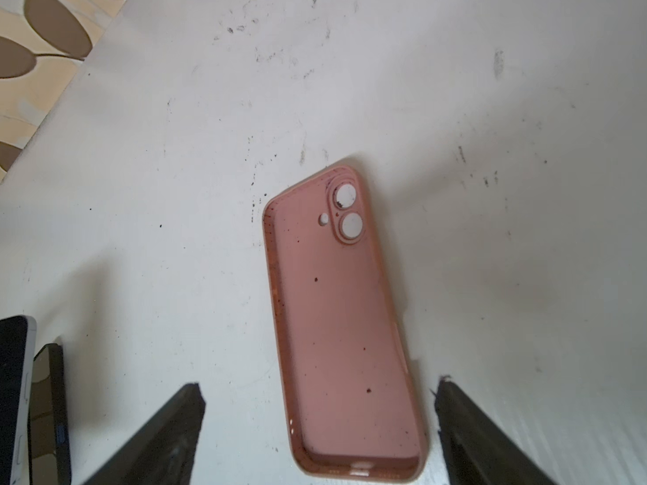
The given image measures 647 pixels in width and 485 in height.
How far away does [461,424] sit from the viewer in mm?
80

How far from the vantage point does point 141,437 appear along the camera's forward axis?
69 mm

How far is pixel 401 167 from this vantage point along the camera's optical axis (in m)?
0.16

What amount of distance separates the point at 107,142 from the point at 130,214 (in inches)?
4.95

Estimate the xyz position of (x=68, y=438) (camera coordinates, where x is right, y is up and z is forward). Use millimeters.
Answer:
(-268, -192, 313)

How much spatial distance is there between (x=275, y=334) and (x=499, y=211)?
0.14m

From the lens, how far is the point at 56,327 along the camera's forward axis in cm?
36.7

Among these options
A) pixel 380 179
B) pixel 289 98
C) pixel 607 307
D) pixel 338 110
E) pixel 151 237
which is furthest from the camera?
pixel 151 237

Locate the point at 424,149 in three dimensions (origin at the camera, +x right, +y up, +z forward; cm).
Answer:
(5.4, 4.7, 15.9)

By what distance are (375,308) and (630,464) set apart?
103 millimetres

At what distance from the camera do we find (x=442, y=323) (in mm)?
144

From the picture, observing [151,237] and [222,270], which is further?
[151,237]

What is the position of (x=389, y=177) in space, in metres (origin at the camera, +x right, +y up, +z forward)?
(0.037, 0.034, 0.167)

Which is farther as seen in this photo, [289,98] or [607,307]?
[289,98]

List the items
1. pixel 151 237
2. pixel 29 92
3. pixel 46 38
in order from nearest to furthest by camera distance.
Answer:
pixel 151 237 → pixel 46 38 → pixel 29 92

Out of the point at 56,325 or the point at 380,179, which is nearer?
the point at 380,179

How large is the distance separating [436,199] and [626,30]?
9.7 cm

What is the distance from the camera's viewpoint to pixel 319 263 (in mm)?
182

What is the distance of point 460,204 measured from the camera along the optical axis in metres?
0.15

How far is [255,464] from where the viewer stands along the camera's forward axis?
7.45 inches

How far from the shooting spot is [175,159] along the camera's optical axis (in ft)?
0.92

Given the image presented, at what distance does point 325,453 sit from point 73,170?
0.48 metres

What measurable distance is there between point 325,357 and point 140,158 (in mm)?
290
